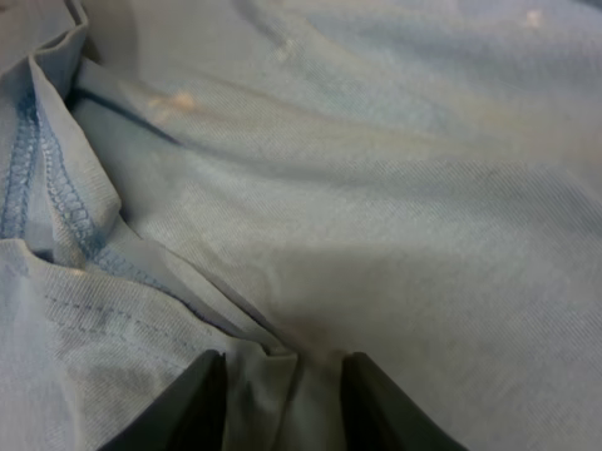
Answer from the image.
The spot at column 360, row 212 appears at a camera distance of 0.119 m.
The segment joining the spot at column 469, row 312 and the spot at column 18, row 174 has a length of 0.128 m.
Looking through the camera, the spot at column 469, row 312 is about 0.108 m away.
The spot at column 371, row 142 and the spot at column 360, row 212 are 0.024 m apart.
Relative to the camera, the spot at column 18, row 174 sits at a depth of 0.109 m.
